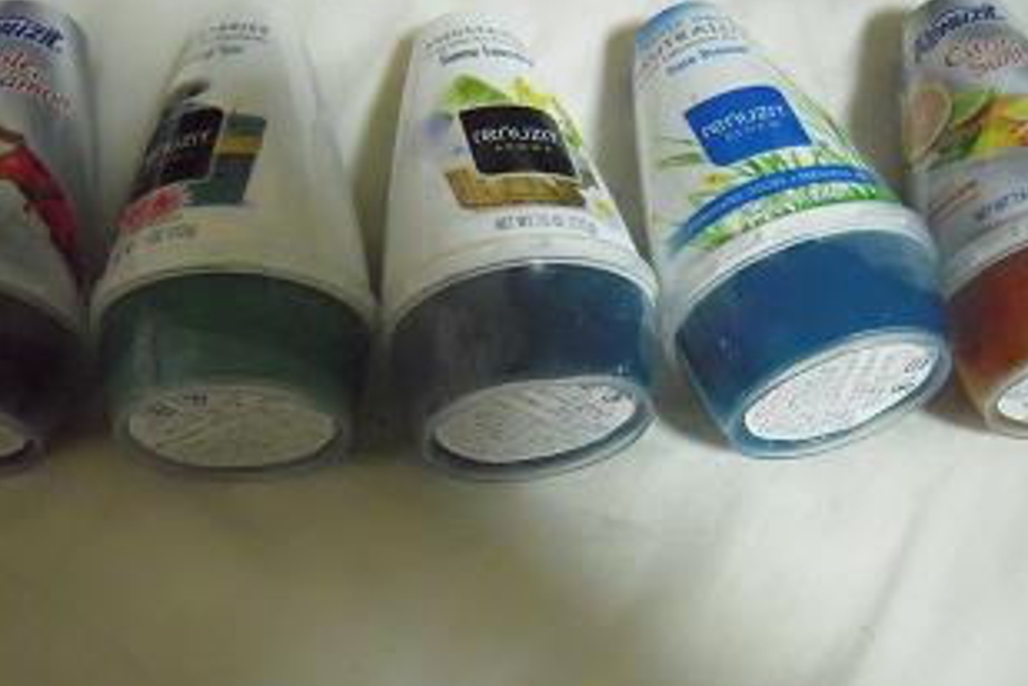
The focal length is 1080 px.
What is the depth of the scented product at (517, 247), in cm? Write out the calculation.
Edge pixels: (497, 21), (497, 478)
Real size ≈ 13.3 cm
Size in the image = 478 - 21 = 457 px
Depth = focal length * real size / size in the image = 1080 * 13.3 / 457 = 31.4 cm
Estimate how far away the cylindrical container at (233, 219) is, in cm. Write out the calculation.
Edge pixels: (202, 29), (290, 467)
Real size ≈ 12.9 cm
Size in the image = sqrt((290 - 202)^2 + (467 - 29)^2) = 447 px
Depth = focal length * real size / size in the image = 1080 * 12.9 / 447 = 31.2 cm
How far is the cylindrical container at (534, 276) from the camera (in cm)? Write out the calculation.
Edge pixels: (497, 21), (497, 478)
Real size ≈ 13.3 cm
Size in the image = 478 - 21 = 457 px
Depth = focal length * real size / size in the image = 1080 * 13.3 / 457 = 31.4 cm
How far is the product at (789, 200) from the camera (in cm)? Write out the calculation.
Edge pixels: (709, 2), (781, 455)
Real size ≈ 13.5 cm
Size in the image = sqrt((781 - 709)^2 + (455 - 2)^2) = 459 px
Depth = focal length * real size / size in the image = 1080 * 13.5 / 459 = 31.8 cm
